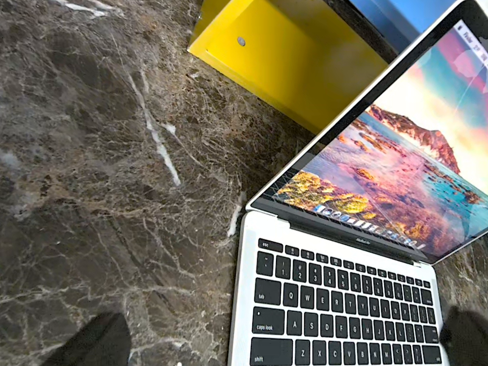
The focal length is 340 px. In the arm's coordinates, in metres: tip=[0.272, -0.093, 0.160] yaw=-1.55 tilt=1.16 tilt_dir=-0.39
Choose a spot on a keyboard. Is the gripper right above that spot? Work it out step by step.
Keyboard: pixel (340, 322)
Where the gripper would land: (107, 336)
Offset right in the image ≈ 0.193 m
Offset up in the image ≈ 0.013 m
Image right, in the arm's axes = (cos(yaw), sin(yaw)) = (cos(-1.55), sin(-1.55)) = (0.021, -1.000)
Image up, in the arm's axes = (-sin(yaw), cos(yaw)) = (1.000, 0.021)
Move = offset right × image right + offset up × image up = 0.193 × (0.021, -1.000) + 0.013 × (1.000, 0.021) = (0.017, -0.193) m
Goal = tip + move = (0.272, -0.093) + (0.017, -0.193) = (0.289, -0.286) m
Length of the move = √(0.017² + (-0.193)²) = 0.194 m
Lined up (within 0.02 m)? 0.194 ≥ 0.02, so no
